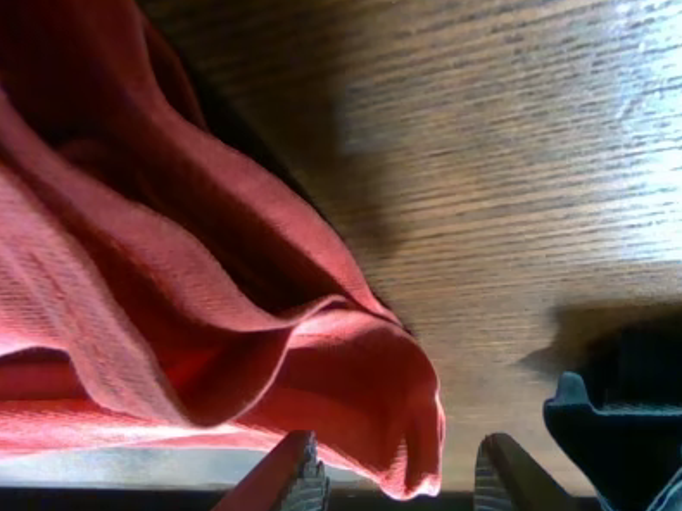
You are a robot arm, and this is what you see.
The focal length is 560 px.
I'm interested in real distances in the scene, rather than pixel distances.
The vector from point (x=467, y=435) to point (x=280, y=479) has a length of 13.3 centimetres.
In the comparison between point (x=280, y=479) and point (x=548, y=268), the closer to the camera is point (x=280, y=479).
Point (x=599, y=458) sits 12.9 centimetres from the camera.
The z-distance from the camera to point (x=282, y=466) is 7.9 centimetres.
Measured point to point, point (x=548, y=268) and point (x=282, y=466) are 5.6 centimetres apart.
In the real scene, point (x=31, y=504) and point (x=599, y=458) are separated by 43.9 centimetres, point to point.
